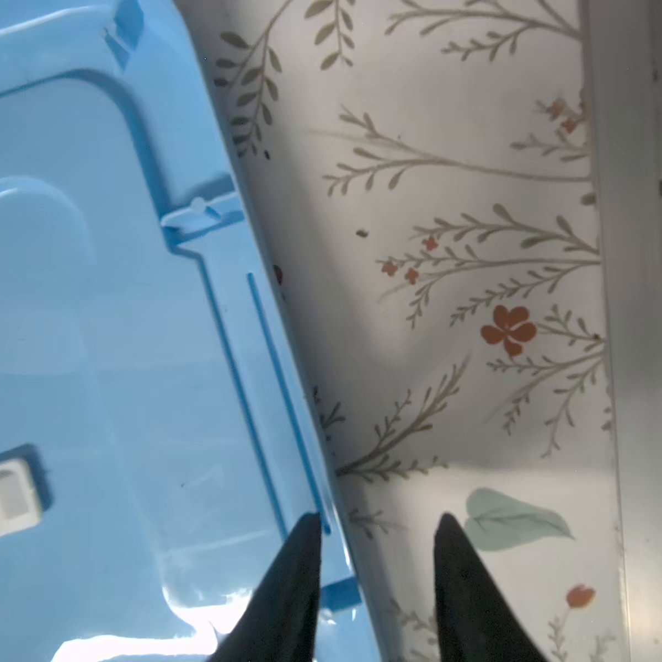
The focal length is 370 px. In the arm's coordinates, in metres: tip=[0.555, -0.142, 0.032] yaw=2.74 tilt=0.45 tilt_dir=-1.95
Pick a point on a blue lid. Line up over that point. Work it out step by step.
Blue lid: pixel (39, 286)
Going straight down, the gripper lands at: (375, 502)
Offset right in the picture: about -0.094 m
Offset up in the picture: about 0.060 m
Picture right, in the arm's axes = (cos(yaw), sin(yaw)) = (cos(2.74), sin(2.74)) = (-0.920, 0.391)
Picture up, in the arm's axes = (-sin(yaw), cos(yaw)) = (-0.391, -0.920)
Move = offset right * picture right + offset up * picture up = -0.094 * (-0.920, 0.391) + 0.060 * (-0.391, -0.920) = (0.063, -0.092) m
Target = tip + move = (0.555, -0.142) + (0.063, -0.092) = (0.618, -0.234) m
Distance to move = sqrt(0.063^2 + (-0.092)^2) = 0.112 m
Already lined up (within 0.02 m)? 0.112 >= 0.02, so no
